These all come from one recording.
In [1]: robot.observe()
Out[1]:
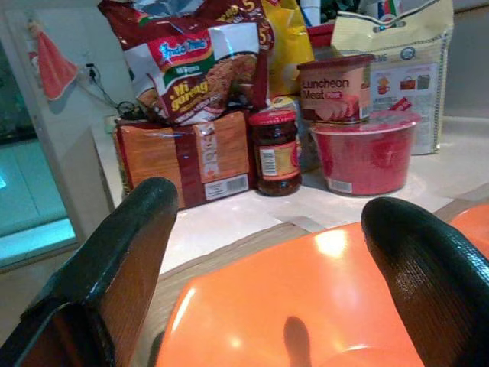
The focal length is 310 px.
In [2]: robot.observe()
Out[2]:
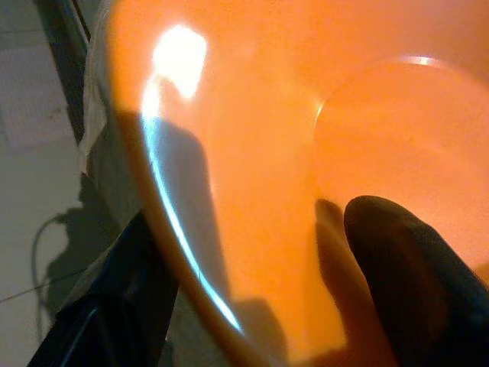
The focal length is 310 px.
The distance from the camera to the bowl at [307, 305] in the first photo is 18.0 cm.
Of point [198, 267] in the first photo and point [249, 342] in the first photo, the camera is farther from point [198, 267] in the first photo.
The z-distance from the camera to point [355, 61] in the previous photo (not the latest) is 36.4 cm.
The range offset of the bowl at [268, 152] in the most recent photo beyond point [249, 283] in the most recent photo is 2.5 cm.
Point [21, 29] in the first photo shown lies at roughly 133.9 cm from the camera.
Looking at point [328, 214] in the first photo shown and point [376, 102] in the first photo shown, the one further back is point [376, 102] in the first photo shown.
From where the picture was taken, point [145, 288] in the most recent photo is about 6.3 cm away.
